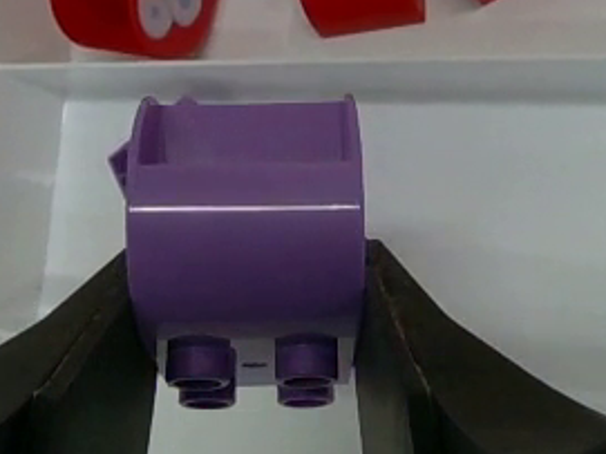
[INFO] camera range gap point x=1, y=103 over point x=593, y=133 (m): 0.054
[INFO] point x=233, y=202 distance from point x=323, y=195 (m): 0.012
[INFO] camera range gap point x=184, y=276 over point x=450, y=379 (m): 0.034
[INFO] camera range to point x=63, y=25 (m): 0.252
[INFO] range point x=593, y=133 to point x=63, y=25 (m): 0.149
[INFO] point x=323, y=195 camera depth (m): 0.121
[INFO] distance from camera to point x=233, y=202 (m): 0.121
